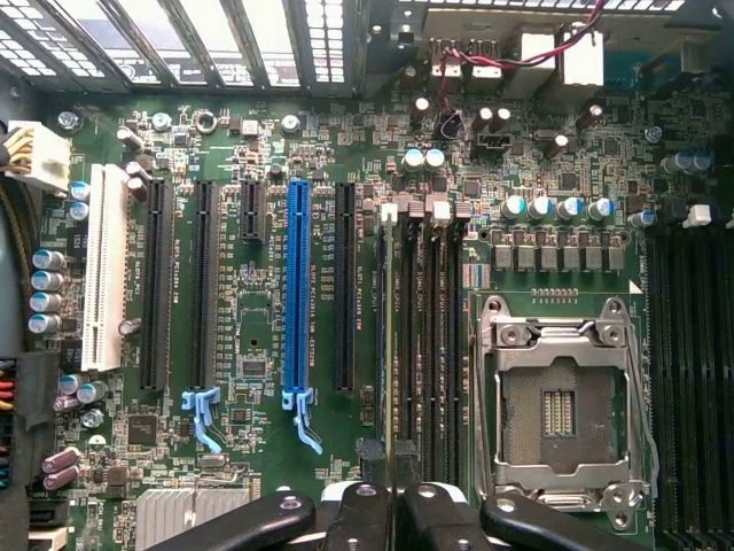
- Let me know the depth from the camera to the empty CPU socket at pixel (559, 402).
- Around 0.201 m.
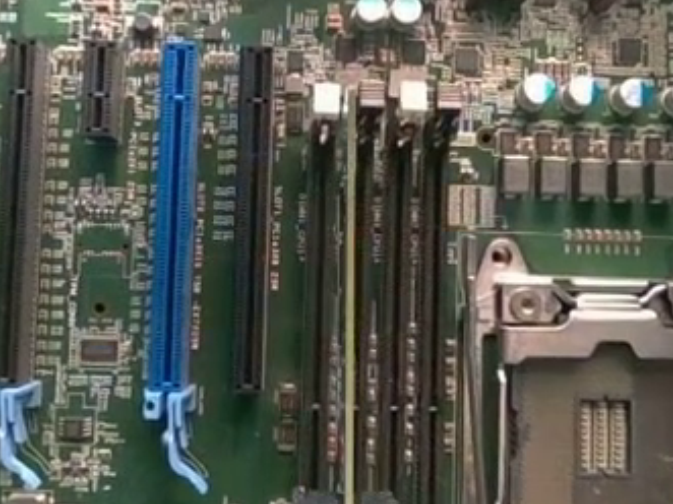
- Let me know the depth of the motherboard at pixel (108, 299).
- Around 0.213 m.
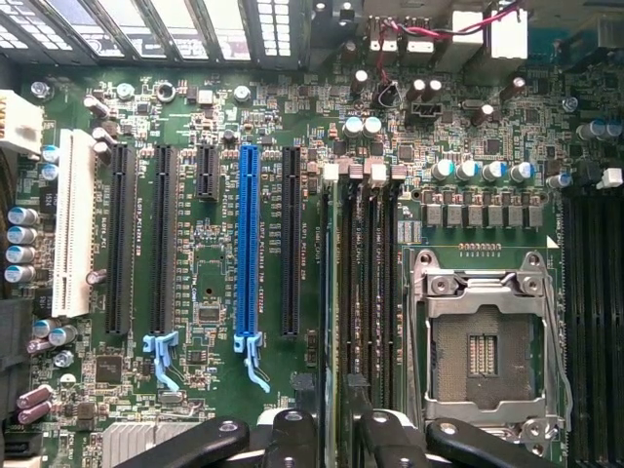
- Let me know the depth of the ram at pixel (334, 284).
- Around 0.187 m.
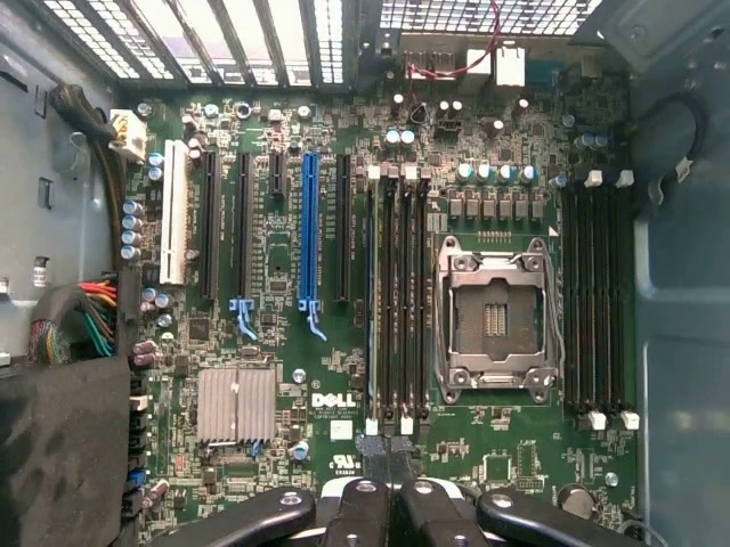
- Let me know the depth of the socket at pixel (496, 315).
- Around 0.281 m.
